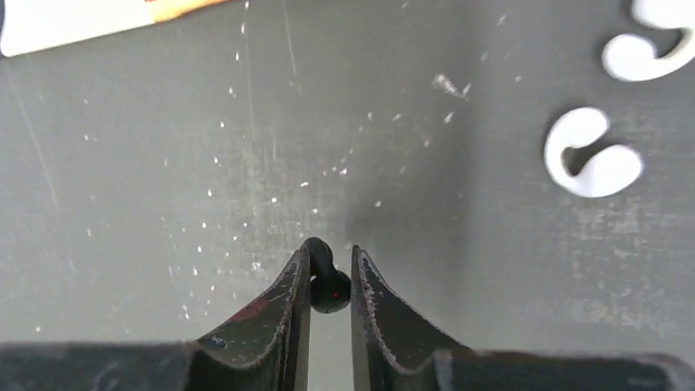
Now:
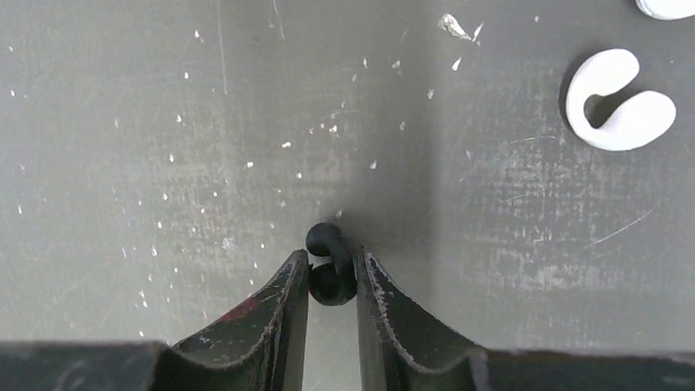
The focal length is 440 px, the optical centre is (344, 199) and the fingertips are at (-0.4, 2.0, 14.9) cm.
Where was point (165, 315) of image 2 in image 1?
[203, 326]
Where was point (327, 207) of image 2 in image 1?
[338, 239]
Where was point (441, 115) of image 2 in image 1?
[436, 162]
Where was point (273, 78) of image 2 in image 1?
[293, 128]
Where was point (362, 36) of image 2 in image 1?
[366, 93]
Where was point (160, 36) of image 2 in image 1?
[201, 92]
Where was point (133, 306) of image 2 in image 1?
[177, 317]
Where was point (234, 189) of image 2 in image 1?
[260, 221]
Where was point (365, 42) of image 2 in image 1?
[369, 98]
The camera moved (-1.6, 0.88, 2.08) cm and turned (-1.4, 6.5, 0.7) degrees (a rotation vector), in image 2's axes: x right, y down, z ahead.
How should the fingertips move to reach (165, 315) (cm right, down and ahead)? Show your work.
Same point in image 1: (203, 326)
Lens distortion: small
Corrected for the turn = (203, 326) rotated by (1.4, -6.5, -0.7) degrees = (148, 322)
Shift in x = 148 - 165 = -17 px
Pixels from centre = 148 - 344 = -196 px
Depth = (focal length * move right - pixels from centre * move ahead) / shift = (440 * (-1.6) - (-196) * 2.08) / (-17) = (-704 - (-407.68)) / (-17) = -296.32 / (-17) = 17.4 cm
Right of the camera = (x - centre x) * depth / focal length = (165 - 344) * 17.4 / 440 = -7.1 cm
Down from the camera = (y - centre y) * depth / focal length = (315 - 199) * 17.4 / 440 = 4.6 cm
From the fingertips = (right, down, depth) - fingertips = (-7.1, 4.6, 17.4) - (-0.4, 2.0, 14.9) = (-6.7, 2.6, 2.5) cm
Between the fingers? no
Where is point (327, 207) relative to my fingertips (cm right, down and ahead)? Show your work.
Same point in image 1: (338, 239)
Lens distortion: small
Corrected for the turn = (338, 239) rotated by (1.4, -6.5, -0.7) degrees = (288, 229)
Shift in x = 288 - 327 = -39 px
Pixels from centre = 288 - 344 = -56 px
Depth = (focal length * move right - pixels from centre * move ahead) / shift = (440 * (-1.6) - (-56) * 2.08) / (-39) = (-704 - (-116.48)) / (-39) = -587.52 / (-39) = 15.1 cm
Right of the camera = (x - centre x) * depth / focal length = (327 - 344) * 15.1 / 440 = -0.6 cm
Down from the camera = (y - centre y) * depth / focal length = (207 - 199) * 15.1 / 440 = 0.3 cm
From the fingertips = (right, down, depth) - fingertips = (-0.6, 0.3, 15.1) - (-0.4, 2.0, 14.9) = (-0.2, -1.7, 0.2) cm
Between the fingers? maybe
